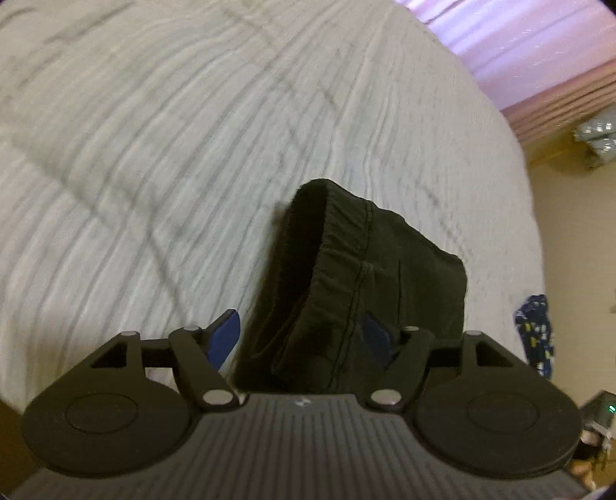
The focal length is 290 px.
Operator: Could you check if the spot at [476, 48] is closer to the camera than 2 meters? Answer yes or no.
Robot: yes
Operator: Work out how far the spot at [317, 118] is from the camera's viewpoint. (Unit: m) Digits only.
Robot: 0.345
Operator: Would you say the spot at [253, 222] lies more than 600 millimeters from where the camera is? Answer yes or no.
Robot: no
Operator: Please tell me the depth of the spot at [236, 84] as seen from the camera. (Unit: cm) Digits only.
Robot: 28.3
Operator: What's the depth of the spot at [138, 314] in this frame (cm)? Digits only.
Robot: 18.9
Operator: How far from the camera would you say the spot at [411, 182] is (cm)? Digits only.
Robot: 43.2
